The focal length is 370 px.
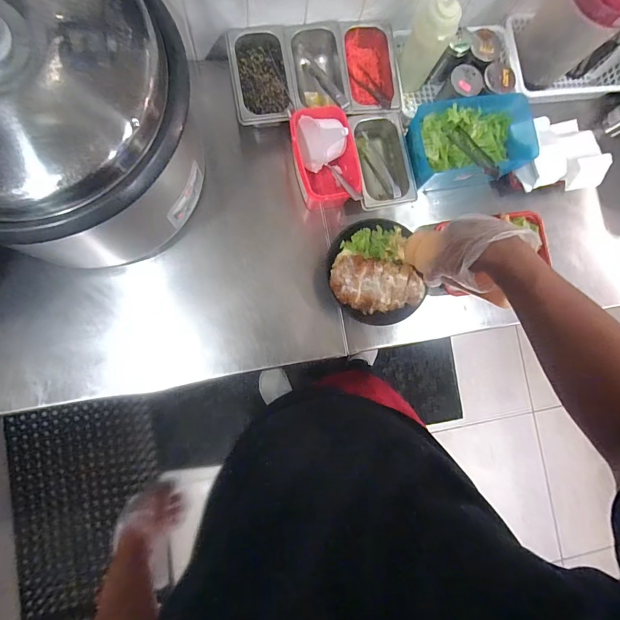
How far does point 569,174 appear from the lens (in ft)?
2.375

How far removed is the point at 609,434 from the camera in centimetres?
35.8

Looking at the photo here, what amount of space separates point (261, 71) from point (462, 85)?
0.373 m

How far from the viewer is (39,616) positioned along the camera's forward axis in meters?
1.443

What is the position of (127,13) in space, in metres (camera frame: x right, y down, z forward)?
(-0.214, -0.348, 0.438)

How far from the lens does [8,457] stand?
4.485ft

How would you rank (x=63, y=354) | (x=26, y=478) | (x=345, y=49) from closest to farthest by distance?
(x=63, y=354) → (x=345, y=49) → (x=26, y=478)

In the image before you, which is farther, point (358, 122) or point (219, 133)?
point (219, 133)

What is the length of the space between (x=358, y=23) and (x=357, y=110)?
6.49 inches

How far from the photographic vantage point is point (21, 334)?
24.51 inches

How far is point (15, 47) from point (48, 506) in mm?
1652

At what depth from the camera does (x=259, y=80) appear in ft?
2.229

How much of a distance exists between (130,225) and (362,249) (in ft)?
1.333

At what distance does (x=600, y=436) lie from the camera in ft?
1.191

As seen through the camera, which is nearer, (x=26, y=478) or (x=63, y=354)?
(x=63, y=354)

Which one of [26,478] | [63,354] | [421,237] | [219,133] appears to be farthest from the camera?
[26,478]

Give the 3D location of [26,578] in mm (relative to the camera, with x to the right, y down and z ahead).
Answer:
(-1089, 1030, 1429)

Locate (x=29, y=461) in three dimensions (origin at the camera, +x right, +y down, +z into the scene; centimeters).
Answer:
(-105.3, 57.0, 140.0)

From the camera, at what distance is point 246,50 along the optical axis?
0.681m

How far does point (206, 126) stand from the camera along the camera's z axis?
0.772 meters

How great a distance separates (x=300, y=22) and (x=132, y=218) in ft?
1.498

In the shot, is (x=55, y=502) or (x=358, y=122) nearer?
(x=358, y=122)

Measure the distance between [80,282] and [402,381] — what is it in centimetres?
122.3
